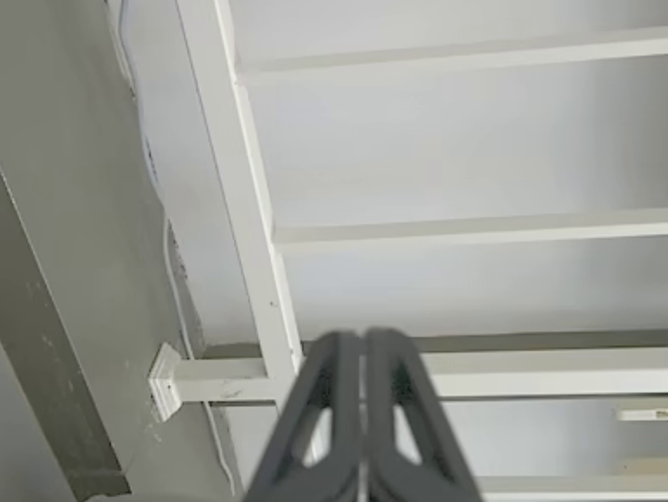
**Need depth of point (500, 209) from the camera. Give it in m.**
About 1.132 meters from the camera.

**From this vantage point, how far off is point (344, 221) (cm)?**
I'd estimate 116.8 centimeters.

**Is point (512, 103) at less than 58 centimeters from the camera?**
no

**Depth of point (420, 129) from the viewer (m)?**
About 1.087 meters.

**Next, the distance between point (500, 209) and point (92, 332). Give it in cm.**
I get 55.6 centimeters.

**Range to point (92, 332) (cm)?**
Around 87.2 centimeters.

